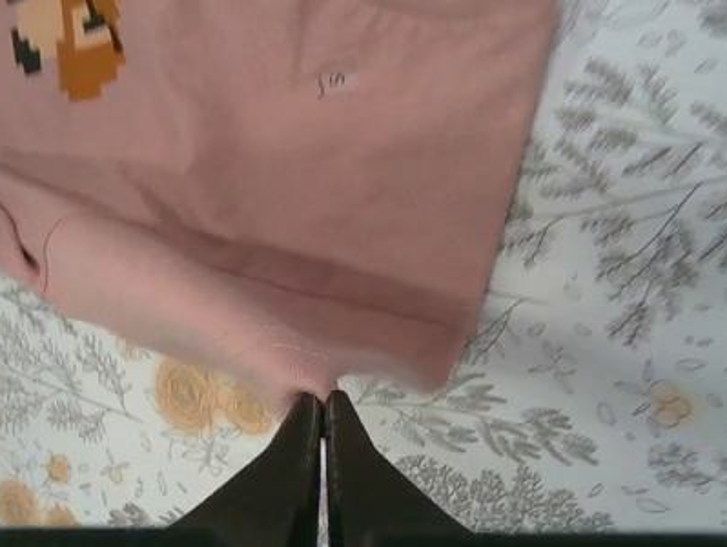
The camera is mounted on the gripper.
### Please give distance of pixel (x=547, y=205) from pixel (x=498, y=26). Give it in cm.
about 7.1 cm

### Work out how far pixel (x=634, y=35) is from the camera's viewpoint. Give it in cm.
about 26.6 cm

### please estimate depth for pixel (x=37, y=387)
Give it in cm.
about 42.0 cm

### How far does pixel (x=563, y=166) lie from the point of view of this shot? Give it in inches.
about 11.0 in

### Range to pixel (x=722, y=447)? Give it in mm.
about 263 mm

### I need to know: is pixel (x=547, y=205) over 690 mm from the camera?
nope

